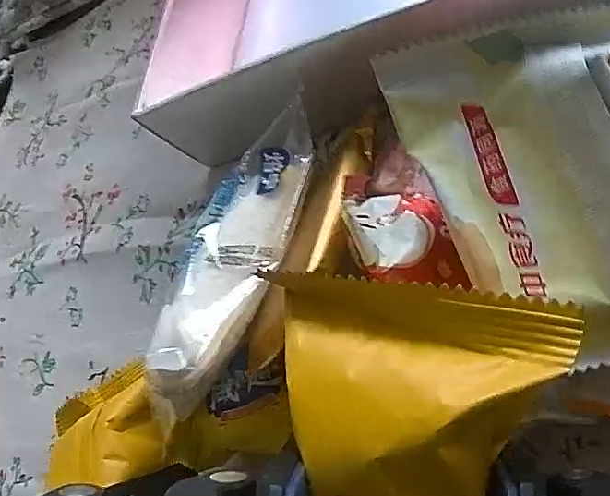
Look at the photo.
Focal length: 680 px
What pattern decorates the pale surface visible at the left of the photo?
Small floral sprigs
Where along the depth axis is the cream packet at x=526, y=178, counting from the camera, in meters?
0.151 m
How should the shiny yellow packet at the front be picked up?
Gently, without crushing its contents
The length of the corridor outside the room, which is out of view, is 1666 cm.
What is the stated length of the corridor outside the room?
The corridor outside the room is stated to be 1666 cm long.
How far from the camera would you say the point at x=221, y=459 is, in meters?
0.199 m
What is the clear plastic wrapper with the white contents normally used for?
Enclosing and protecting its contents
